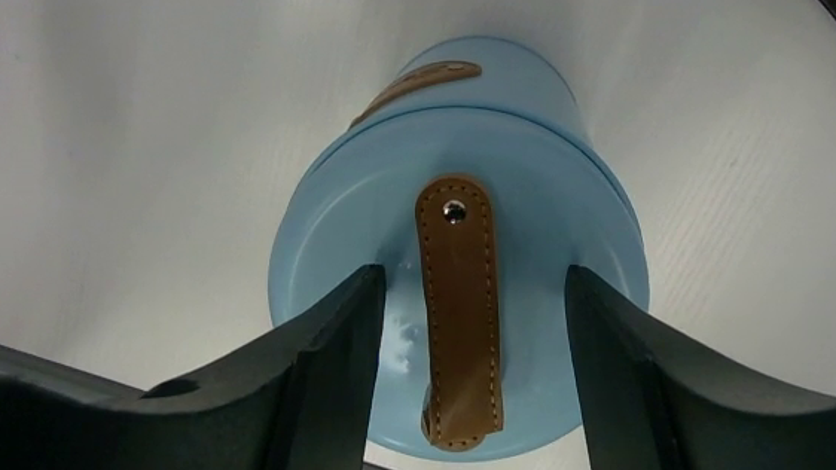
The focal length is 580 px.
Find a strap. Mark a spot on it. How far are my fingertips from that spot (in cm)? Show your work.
Where the fingertips would meet: at (473, 278), depth: about 14.9 cm
Strap: at (463, 411), depth: about 15.0 cm
Ahead = object depth - fingertip depth = 15.0 - 14.9 = 0.1 cm
Right of the fingertips: about -0.3 cm
Down from the fingertips: about 3.5 cm
Distance = sqrt(ahead^2 + right^2 + down^2) = sqrt(0.1^2 + (-0.3)^2 + 3.5^2) = 3.5 cm
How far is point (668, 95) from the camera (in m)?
0.291
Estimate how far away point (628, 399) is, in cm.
8.8
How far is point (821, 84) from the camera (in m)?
0.286
